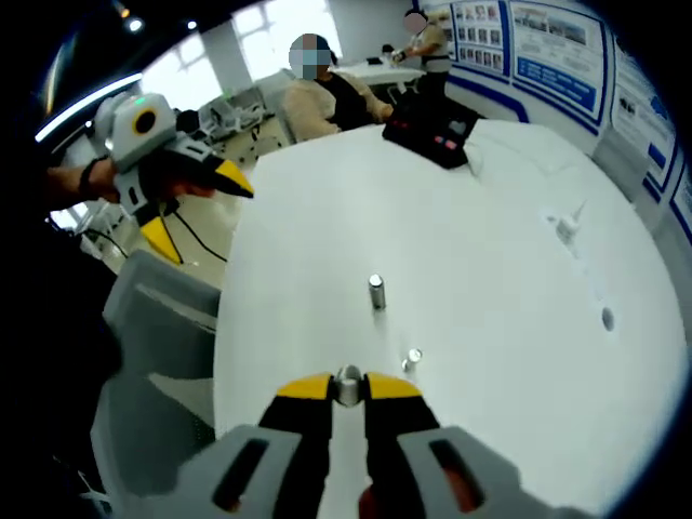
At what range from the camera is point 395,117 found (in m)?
0.469

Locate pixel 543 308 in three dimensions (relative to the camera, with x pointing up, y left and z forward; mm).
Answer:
(-53, -255, 214)

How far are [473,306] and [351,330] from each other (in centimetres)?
14.8

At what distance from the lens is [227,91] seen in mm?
2759

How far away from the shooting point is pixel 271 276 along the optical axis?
12.59 inches

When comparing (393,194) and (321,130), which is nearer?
(393,194)

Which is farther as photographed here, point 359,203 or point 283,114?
point 283,114

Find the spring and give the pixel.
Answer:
(347,378)

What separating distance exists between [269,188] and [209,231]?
5.606 ft

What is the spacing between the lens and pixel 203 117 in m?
2.320

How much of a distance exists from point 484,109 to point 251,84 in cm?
384.3

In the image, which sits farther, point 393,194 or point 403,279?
point 393,194

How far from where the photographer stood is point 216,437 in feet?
0.631

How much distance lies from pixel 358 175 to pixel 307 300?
276 millimetres

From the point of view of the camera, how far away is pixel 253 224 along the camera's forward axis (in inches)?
15.75

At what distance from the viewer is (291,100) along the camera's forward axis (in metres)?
0.737

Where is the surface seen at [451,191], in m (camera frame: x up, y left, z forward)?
(0.136, -0.181, 0.359)

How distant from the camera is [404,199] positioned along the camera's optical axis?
1.198ft
